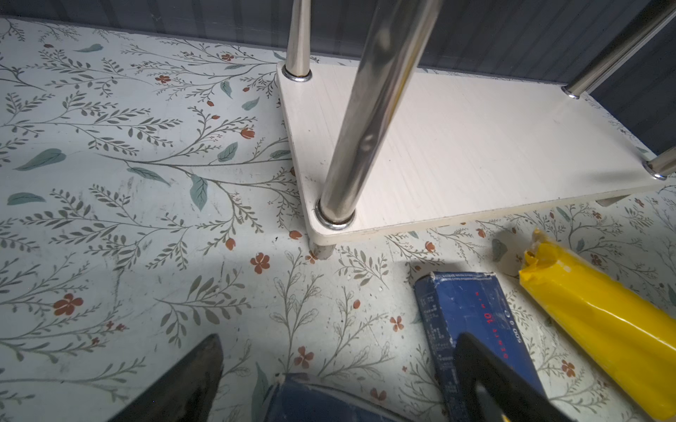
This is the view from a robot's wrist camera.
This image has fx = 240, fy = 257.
To be level with the chrome post near (405, 19), the gripper must still advance 3.1 cm.
The left/right gap between the gripper fingers and the chrome post near (405, 19) measures 2.2 cm right.
The vertical component of the chrome post near (405, 19)'s offset from the gripper axis, in the wrist image, is 10.5 cm up.
